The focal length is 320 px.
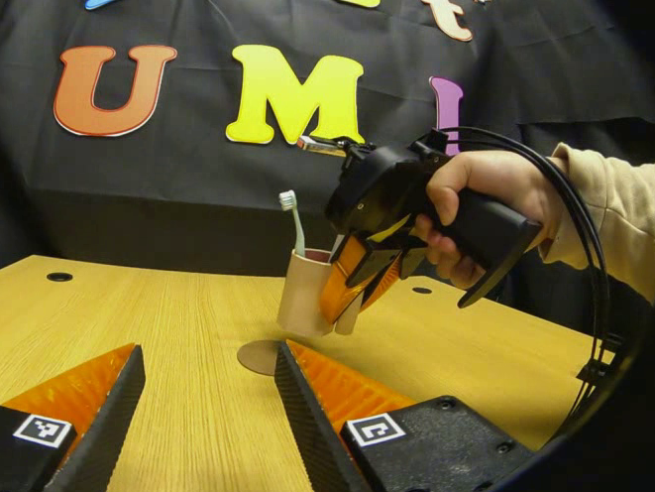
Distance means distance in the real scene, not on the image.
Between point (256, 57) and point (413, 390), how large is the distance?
0.828m

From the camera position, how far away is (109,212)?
0.550 metres

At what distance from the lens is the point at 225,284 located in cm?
63.5

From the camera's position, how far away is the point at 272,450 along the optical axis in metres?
0.210

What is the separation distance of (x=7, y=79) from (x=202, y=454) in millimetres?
898

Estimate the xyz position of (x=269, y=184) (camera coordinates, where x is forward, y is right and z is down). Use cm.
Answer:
(71.0, -13.2, -15.9)

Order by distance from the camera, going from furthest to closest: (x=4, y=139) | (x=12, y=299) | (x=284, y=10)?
(x=284, y=10) → (x=4, y=139) → (x=12, y=299)

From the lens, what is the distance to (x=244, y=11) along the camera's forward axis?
2.035 feet

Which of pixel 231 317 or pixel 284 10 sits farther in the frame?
pixel 284 10

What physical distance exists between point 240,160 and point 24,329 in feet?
1.906

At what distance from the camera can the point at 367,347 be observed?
0.444 m

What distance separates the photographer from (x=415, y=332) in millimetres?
524

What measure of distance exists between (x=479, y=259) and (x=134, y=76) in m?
0.765

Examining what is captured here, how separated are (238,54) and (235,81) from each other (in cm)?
9.4

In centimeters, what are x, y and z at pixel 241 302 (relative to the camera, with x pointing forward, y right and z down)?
(55.3, -15.1, 11.7)

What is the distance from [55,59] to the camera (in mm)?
412

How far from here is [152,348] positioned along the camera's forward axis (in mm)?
316

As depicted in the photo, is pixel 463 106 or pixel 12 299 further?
pixel 463 106

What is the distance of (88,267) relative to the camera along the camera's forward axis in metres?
0.519

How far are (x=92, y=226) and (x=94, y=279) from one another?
15.7 centimetres

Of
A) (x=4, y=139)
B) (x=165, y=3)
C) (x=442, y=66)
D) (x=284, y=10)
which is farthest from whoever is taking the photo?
(x=442, y=66)

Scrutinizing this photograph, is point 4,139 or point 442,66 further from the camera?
point 442,66

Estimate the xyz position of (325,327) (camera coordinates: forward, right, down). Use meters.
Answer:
(0.361, 0.002, 0.107)
